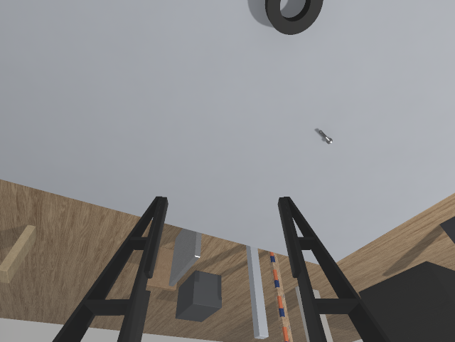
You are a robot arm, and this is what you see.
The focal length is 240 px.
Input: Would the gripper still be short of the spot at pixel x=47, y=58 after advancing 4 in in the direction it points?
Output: Yes
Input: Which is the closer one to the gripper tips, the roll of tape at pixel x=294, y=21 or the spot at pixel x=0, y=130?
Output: The roll of tape at pixel x=294, y=21
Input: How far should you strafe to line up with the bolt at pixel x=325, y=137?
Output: 6.4 in to the right
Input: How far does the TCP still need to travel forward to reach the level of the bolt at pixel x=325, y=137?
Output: 9.4 in
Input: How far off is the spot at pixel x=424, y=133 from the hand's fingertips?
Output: 16.9 in
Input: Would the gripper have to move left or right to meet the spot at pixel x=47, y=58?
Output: Left
